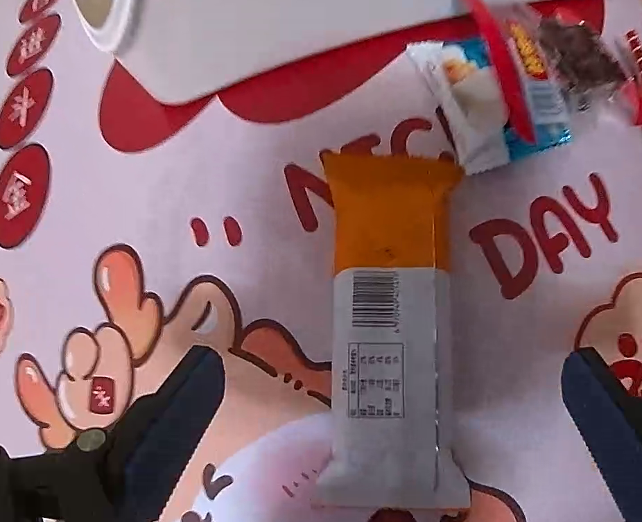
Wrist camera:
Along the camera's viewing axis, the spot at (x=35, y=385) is 16.6 cm out.
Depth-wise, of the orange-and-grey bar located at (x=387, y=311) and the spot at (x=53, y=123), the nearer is the orange-and-grey bar located at (x=387, y=311).
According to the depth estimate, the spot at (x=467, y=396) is 14.4 cm from the camera.
